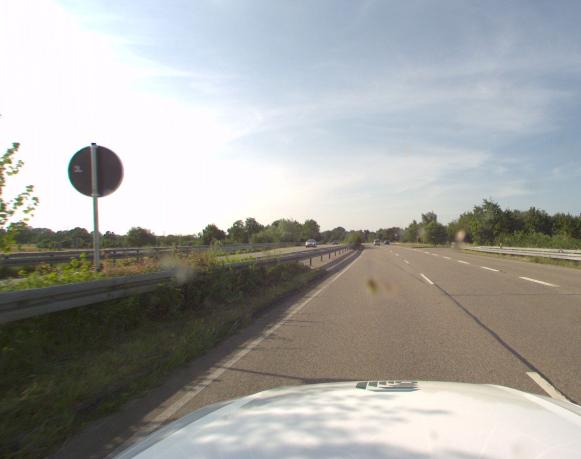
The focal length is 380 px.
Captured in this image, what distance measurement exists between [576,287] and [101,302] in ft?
37.5

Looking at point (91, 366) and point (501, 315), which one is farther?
point (501, 315)

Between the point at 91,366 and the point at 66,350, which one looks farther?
the point at 66,350

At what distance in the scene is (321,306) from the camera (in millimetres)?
8762

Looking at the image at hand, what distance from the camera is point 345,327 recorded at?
6568 millimetres

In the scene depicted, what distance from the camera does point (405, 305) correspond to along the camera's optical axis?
8215 millimetres

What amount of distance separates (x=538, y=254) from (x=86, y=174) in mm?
24167

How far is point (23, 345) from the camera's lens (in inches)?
184

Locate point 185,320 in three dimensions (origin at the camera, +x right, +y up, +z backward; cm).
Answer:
(-166, -155, -706)

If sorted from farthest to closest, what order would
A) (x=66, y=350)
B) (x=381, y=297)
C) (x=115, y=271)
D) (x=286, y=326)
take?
(x=381, y=297) → (x=286, y=326) → (x=115, y=271) → (x=66, y=350)

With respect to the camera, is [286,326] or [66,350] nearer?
[66,350]

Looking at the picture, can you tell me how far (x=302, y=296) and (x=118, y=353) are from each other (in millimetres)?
6101

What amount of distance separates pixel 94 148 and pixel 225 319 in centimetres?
321

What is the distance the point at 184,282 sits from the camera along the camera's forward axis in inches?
307

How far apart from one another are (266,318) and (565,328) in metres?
5.52

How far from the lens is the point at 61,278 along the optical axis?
571 centimetres

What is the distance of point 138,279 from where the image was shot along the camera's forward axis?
6.56 meters

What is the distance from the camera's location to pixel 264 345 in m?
5.77

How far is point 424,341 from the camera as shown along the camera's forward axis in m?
5.31

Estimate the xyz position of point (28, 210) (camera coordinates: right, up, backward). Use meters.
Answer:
(-2.58, 0.19, -4.72)

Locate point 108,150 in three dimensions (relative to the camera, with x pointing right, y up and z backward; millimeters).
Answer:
(-2533, 1152, -6429)

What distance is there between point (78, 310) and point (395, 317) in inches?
195

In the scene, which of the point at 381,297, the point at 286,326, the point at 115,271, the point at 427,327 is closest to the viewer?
the point at 427,327
